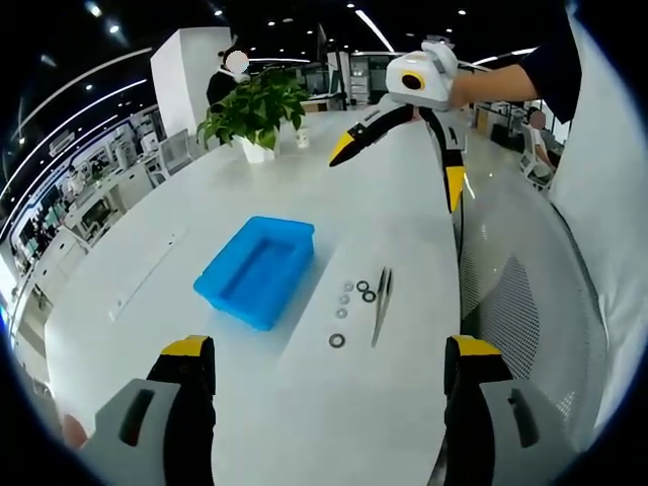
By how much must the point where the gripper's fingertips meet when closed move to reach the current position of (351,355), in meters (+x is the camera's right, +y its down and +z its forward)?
(0.023, 0.069, 0.106)

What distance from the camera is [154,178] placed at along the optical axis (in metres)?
1.86

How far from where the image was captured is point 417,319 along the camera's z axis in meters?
0.24

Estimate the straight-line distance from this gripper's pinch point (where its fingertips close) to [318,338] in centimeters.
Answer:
13.9

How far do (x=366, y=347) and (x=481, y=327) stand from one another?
161mm

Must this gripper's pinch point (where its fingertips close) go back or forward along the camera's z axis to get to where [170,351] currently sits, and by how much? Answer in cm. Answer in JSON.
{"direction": "back", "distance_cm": 4.5}

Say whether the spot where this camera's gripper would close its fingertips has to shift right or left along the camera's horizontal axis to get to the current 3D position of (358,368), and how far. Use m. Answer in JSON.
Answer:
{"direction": "right", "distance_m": 0.031}

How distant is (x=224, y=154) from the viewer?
938mm

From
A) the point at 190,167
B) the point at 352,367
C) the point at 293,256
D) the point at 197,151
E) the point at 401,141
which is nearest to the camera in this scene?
the point at 352,367

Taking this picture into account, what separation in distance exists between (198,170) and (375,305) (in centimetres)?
94.9

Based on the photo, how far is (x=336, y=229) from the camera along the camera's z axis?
1.281 feet

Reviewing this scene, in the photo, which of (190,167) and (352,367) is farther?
(190,167)

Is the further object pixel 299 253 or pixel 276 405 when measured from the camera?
pixel 299 253

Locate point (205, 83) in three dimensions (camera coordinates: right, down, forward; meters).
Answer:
(-1.774, -2.320, 2.033)

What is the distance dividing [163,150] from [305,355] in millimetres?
2634

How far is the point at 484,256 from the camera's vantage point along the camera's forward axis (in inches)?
11.68

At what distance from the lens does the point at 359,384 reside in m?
0.20

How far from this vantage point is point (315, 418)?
169mm

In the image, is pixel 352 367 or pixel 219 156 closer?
pixel 352 367

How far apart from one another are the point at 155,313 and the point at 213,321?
13.9 centimetres

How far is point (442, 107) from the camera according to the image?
18.4 centimetres

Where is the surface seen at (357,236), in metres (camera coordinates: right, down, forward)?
(0.052, -0.015, 0.372)

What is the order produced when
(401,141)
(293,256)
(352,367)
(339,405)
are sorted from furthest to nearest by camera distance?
1. (401,141)
2. (293,256)
3. (352,367)
4. (339,405)

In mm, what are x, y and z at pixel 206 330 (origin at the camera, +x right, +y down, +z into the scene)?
(-175, 123, 253)

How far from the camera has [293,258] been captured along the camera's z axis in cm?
28.1

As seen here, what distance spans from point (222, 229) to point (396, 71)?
0.43m

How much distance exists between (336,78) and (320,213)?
1785 millimetres
